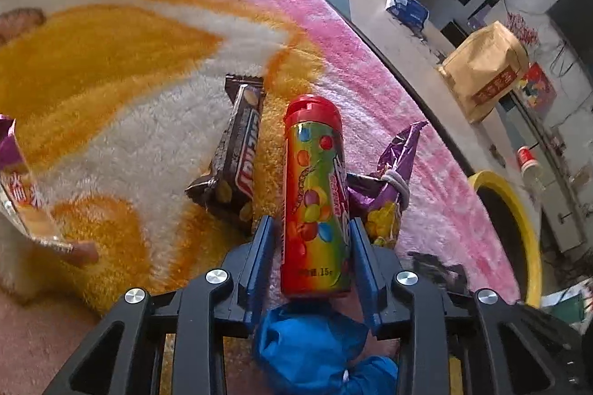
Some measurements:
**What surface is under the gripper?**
A fluffy, multicoloured blanket or rug in pink, white and orange-yellow.

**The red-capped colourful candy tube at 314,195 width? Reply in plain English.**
For the red-capped colourful candy tube at 314,195, the width is 2.7 centimeters.

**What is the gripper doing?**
It seems to be picking up a colourful candy tube.

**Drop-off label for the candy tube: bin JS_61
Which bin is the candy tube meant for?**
The candy tube should go in bin JS_61.

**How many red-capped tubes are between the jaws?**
Just one.

